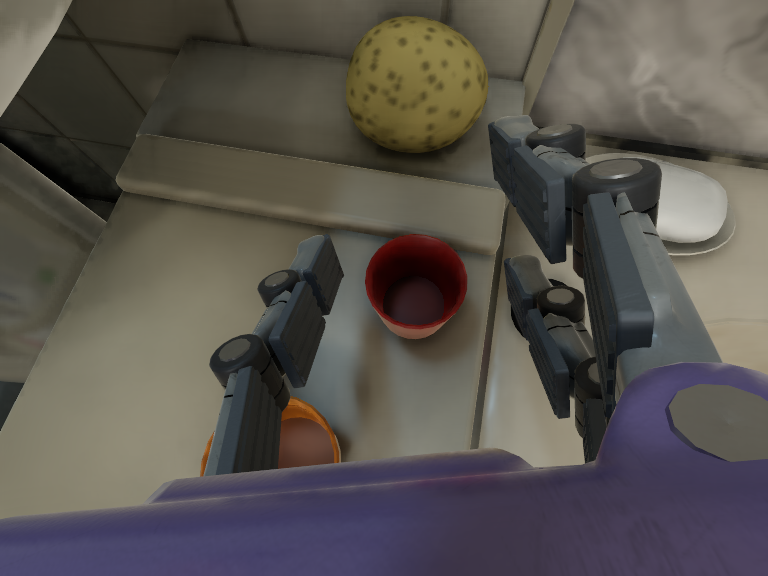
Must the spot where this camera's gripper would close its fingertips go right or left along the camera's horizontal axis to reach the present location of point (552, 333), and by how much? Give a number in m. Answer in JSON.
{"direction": "right", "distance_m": 0.040}

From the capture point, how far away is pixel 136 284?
236 millimetres

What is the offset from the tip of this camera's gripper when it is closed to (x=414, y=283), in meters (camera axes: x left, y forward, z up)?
(-0.006, 0.081, -0.007)

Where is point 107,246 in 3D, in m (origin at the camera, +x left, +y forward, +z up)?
(0.170, 0.245, 0.025)

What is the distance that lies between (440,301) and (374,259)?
52 mm

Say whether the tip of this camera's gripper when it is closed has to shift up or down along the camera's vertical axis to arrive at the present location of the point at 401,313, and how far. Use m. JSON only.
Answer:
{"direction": "down", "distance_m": 0.024}

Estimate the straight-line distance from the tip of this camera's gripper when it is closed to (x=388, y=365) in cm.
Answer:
8.5

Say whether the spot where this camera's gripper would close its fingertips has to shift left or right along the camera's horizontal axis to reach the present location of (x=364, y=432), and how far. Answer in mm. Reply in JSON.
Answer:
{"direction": "left", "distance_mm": 21}

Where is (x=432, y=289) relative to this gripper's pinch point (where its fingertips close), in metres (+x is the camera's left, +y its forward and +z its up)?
(-0.016, 0.079, -0.011)

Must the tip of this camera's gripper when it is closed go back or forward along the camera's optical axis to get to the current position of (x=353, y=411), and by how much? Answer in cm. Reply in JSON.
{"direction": "forward", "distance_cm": 6.0}

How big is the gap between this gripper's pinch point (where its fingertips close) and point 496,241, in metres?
0.097

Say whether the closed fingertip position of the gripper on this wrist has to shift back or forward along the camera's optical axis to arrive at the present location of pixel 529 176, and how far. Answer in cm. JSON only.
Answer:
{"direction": "back", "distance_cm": 5.5}

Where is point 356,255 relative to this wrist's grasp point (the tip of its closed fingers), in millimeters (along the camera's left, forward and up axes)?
(28, 90, 9)

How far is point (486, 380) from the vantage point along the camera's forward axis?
0.262 metres

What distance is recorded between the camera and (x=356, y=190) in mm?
241

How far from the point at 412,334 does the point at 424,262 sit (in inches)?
1.58

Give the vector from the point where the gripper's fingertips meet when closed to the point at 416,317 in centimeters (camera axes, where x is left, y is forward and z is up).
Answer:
(-0.7, 7.4, -2.6)

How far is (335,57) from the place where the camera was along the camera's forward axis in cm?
30.4

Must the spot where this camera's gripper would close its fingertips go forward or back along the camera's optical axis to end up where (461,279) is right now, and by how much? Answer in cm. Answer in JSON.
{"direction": "forward", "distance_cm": 4.3}

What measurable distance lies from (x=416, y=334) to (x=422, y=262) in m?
0.041
